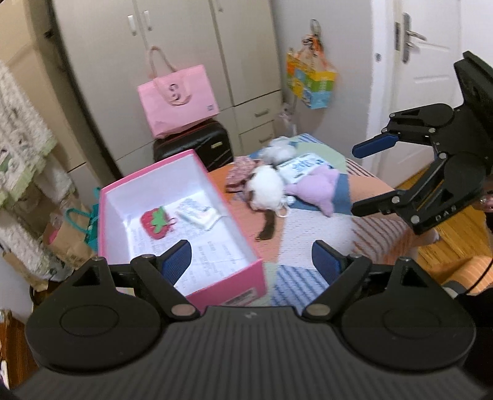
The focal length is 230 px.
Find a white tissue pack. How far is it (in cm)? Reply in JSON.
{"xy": [200, 214], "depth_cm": 42.9}
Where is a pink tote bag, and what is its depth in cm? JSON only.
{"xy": [177, 100], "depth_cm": 93.7}
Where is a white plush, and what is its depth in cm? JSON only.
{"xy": [266, 188], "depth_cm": 41.2}
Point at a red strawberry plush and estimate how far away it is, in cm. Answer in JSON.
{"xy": [156, 222], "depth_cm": 41.1}
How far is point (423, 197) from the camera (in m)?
0.15
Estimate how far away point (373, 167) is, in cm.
104.6
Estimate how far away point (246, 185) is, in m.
0.43
